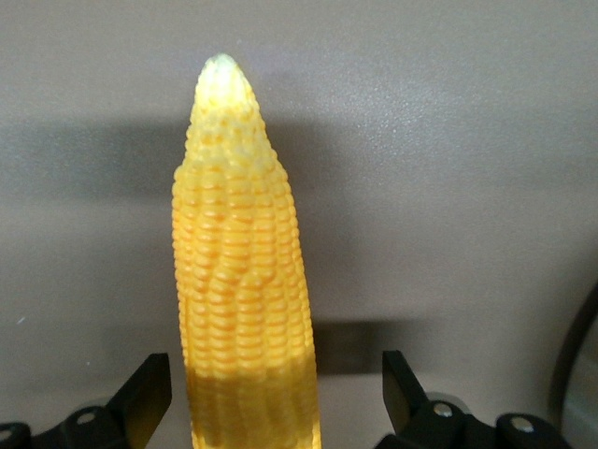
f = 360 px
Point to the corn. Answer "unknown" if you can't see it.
(245, 289)
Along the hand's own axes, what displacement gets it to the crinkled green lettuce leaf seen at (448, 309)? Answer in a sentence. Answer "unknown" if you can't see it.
unknown
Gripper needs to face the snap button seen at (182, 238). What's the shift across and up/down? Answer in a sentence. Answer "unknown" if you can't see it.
unknown
